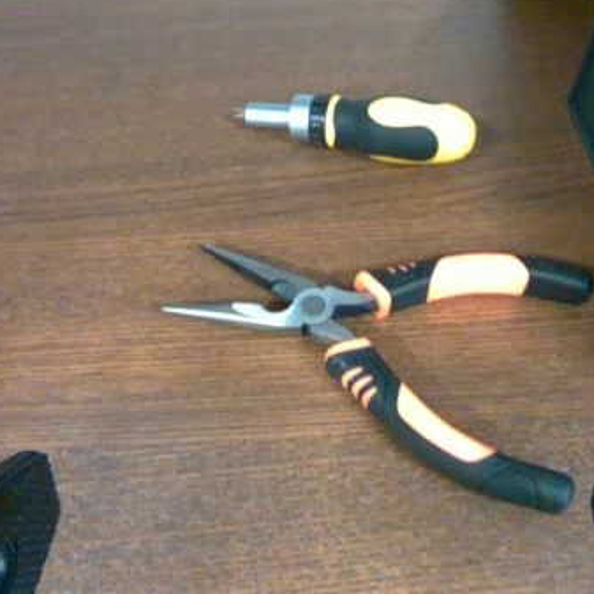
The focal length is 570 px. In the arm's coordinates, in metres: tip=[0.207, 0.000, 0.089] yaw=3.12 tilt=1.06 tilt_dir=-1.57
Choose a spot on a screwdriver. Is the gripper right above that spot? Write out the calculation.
Screwdriver: pixel (404, 129)
Going straight down, the gripper lands at: (338, 568)
Gap right in the picture ≈ 0.030 m
Gap up in the picture ≈ 0.170 m
Picture right, in the arm's axes = (cos(yaw), sin(yaw)) = (cos(3.12), sin(3.12)) = (-1.000, 0.022)
Picture up, in the arm's axes = (-sin(yaw), cos(yaw)) = (-0.022, -1.000)
Move = gap right × picture right + gap up × picture up = 0.030 × (-1.000, 0.022) + 0.170 × (-0.022, -1.000) = (-0.034, -0.169) m
Goal = tip + move = (0.207, 0.000) + (-0.034, -0.169) = (0.173, -0.169) m
Length of the move = √((-0.034)² + (-0.169)²) = 0.172 m
Lined up (within 0.02 m)? 0.172 ≥ 0.02, so no
